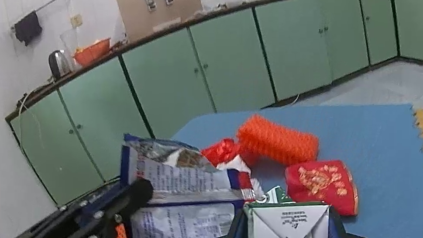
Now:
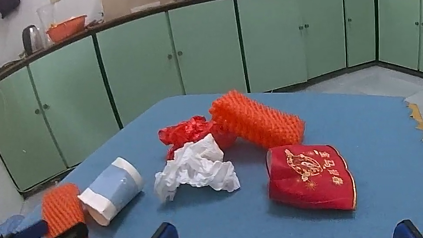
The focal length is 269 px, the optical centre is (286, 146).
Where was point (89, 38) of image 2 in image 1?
[116, 59]
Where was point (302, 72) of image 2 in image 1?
[326, 74]
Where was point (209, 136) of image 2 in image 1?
[238, 157]
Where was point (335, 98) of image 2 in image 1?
[349, 110]
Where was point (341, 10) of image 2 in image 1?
[358, 9]
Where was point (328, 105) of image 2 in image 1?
[342, 118]
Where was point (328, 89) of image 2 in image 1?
[352, 89]
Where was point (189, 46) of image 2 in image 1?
[214, 59]
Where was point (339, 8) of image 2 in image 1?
[356, 8]
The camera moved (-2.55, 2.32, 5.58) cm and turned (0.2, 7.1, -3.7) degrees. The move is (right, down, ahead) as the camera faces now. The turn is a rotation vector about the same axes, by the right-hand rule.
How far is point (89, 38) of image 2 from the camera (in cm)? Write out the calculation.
Same point in image 1: (116, 59)
Lens distortion: too large to triangulate
Depth by eye ≈ 105.9 cm
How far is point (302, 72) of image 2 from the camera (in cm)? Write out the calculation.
Same point in image 1: (326, 74)
Lens distortion: small
Without the rotation = (326, 74) rotated by (-0.2, -7.1, 3.7) degrees = (297, 77)
Parallax in x = 297 − 302 = -5 px, too small to triangulate
Depth by eye ≈ 192.4 cm
